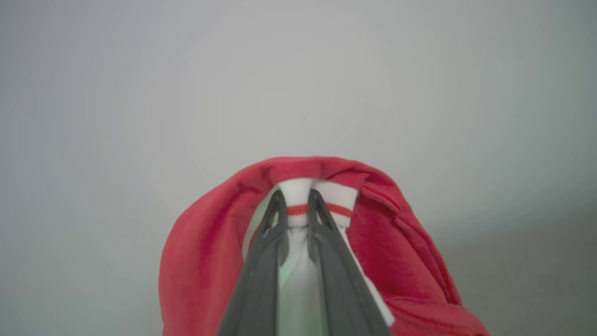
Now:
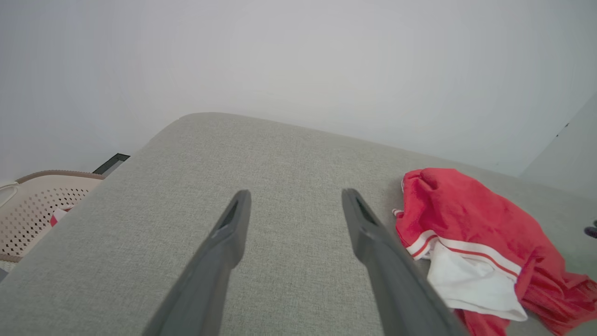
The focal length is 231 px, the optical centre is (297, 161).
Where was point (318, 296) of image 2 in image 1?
out of view
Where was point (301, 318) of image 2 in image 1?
out of view
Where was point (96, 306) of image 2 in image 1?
out of view
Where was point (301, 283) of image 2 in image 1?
out of view
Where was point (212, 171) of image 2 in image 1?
out of view
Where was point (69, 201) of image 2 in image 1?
out of view
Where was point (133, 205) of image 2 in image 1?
out of view
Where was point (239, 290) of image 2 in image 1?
out of view
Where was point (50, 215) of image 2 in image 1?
out of view
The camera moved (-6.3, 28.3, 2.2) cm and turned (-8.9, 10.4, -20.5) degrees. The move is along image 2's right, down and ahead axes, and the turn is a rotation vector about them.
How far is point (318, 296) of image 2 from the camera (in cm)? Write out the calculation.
Same point in image 1: out of view, so can't triangulate
Depth by eye: about 22.5 cm
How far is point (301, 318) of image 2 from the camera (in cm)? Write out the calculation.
Same point in image 1: out of view, so can't triangulate
Depth by eye: about 21.0 cm
